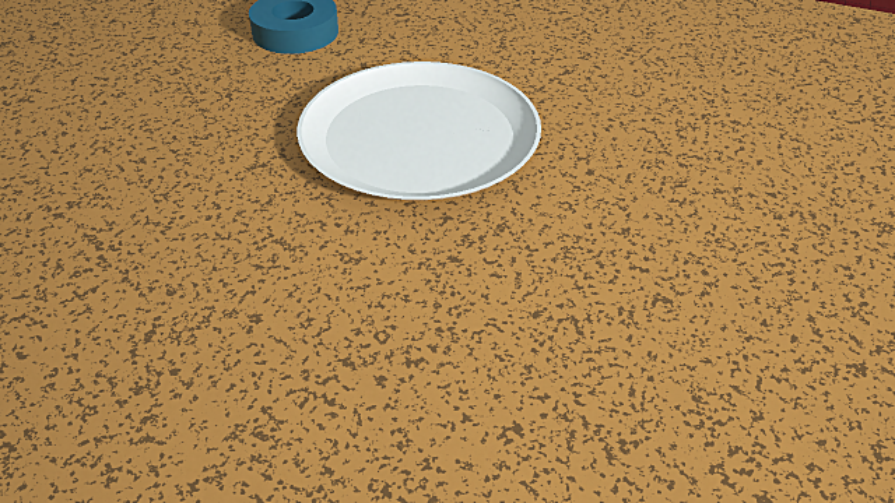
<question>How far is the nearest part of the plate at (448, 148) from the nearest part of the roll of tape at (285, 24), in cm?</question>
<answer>6.4</answer>
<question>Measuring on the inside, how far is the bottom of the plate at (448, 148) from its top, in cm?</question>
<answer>0.9</answer>
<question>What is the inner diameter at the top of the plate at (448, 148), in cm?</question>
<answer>15.2</answer>
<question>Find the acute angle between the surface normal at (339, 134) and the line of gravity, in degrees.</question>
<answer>0</answer>
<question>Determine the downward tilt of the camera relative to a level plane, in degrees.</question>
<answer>42</answer>
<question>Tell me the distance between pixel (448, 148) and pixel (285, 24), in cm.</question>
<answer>18.3</answer>
